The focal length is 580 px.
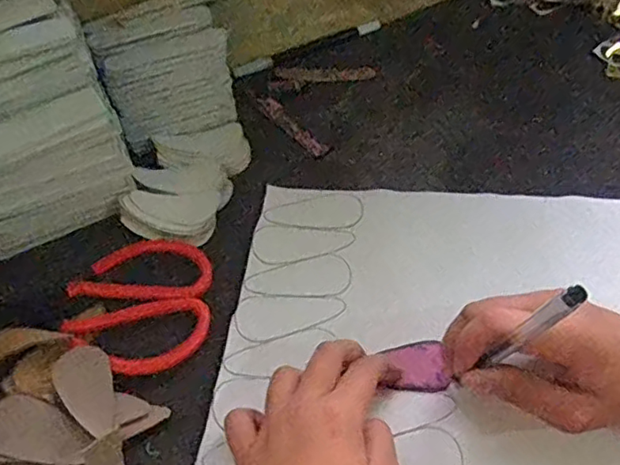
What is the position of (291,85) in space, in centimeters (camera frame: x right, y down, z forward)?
(-1.6, -12.8, 50.2)

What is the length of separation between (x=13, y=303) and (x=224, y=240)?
0.477 ft

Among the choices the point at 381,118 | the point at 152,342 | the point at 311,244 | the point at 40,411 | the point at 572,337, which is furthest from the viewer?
the point at 381,118

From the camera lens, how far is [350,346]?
12.99 inches

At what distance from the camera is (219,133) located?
467mm

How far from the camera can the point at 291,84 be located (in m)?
0.502

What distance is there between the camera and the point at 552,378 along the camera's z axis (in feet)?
0.957

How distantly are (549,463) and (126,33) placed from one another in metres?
0.396

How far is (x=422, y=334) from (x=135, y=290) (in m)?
0.191

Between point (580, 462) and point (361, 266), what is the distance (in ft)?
0.568

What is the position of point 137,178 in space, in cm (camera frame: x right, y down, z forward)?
(-13.0, -4.1, 43.4)

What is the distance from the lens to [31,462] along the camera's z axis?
0.313 metres

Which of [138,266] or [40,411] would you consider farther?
[138,266]

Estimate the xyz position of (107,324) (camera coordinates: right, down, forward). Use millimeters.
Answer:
(-131, 60, 373)

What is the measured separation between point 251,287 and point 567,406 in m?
0.203

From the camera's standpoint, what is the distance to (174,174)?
0.443 m

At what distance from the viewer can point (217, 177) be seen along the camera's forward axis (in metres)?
0.441

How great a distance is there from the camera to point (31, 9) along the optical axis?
1.149 ft

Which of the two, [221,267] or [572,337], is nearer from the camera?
[572,337]

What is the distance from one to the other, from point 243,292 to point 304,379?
0.309 ft

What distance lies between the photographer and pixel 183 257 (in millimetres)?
403

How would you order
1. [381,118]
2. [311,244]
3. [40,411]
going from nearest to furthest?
[40,411]
[311,244]
[381,118]

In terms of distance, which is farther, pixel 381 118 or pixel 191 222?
pixel 381 118
